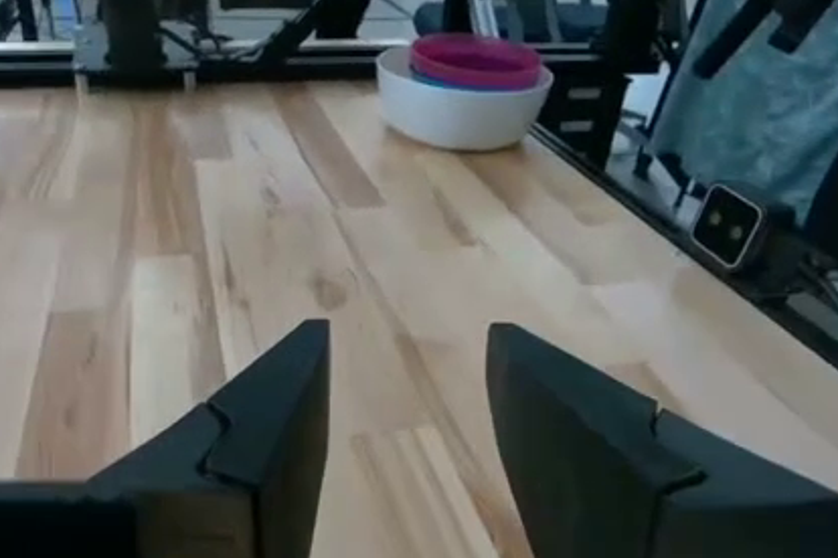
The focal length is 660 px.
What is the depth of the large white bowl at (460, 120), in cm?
58.6
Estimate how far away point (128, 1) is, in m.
0.64
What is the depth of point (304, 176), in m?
0.50
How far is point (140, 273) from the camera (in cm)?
37.9
